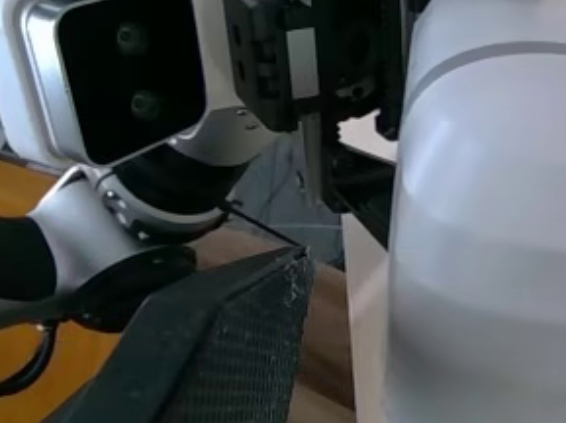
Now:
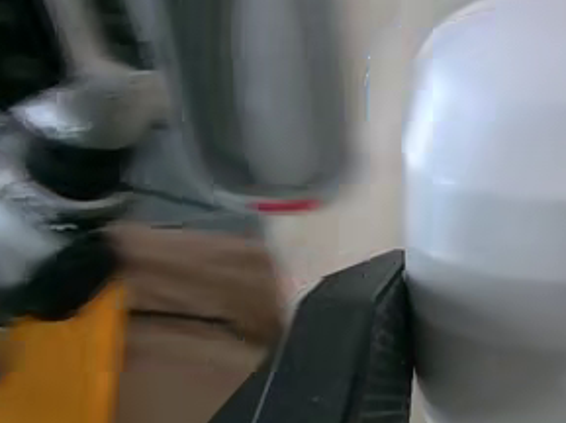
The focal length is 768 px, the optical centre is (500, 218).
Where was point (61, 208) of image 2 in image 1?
[146, 216]
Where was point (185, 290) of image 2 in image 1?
hidden
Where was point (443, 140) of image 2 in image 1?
moved
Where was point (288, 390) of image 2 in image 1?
on the gripper
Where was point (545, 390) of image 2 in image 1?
moved
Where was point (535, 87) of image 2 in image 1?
moved
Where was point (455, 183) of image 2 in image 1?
moved
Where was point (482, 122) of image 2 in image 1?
moved
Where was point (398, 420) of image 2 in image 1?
on the gripper
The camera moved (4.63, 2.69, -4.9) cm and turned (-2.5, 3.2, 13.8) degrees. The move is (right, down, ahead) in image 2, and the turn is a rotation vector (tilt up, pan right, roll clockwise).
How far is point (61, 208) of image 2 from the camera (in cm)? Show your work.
Match in image 1: (146, 216)
Lens distortion: too large to triangulate
Depth ≈ 39.4 cm
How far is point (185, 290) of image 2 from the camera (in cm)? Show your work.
Match in image 1: hidden, so can't triangulate
Depth ≈ 80.6 cm
